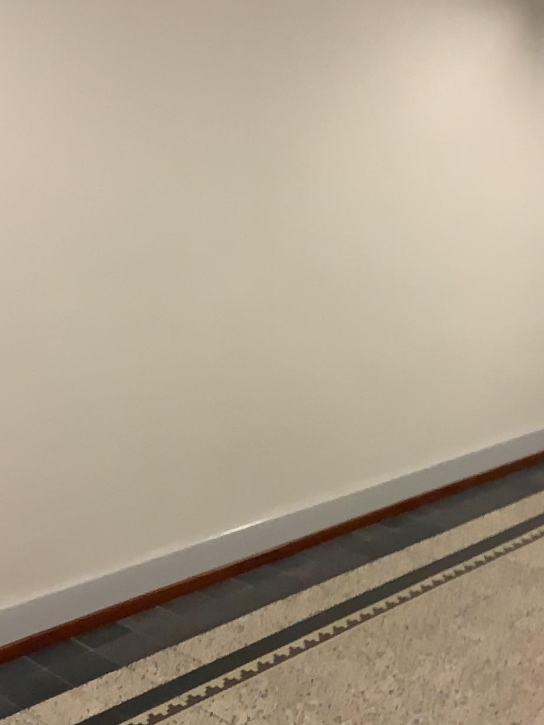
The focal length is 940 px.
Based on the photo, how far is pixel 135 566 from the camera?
388 centimetres

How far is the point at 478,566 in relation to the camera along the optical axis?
424cm

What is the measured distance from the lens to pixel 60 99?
11.4 feet

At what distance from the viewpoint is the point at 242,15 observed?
4087 millimetres

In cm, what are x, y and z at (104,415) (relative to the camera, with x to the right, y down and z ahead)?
(-66, 21, 373)

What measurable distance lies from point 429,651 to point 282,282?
1.78m

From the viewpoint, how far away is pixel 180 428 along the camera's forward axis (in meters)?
4.03

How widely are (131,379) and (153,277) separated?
428mm

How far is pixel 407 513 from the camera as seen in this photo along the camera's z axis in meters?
5.02

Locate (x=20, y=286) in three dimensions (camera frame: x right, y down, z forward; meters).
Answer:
(-0.92, -0.28, 3.42)

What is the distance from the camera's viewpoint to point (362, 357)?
4.78 meters

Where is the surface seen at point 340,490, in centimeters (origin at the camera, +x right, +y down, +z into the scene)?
(34, 64, 475)

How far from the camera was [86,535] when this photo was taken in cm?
373

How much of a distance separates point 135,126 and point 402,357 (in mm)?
1977

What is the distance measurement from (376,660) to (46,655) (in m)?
1.18

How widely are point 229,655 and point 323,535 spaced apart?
1385 mm

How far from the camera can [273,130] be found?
14.0 feet
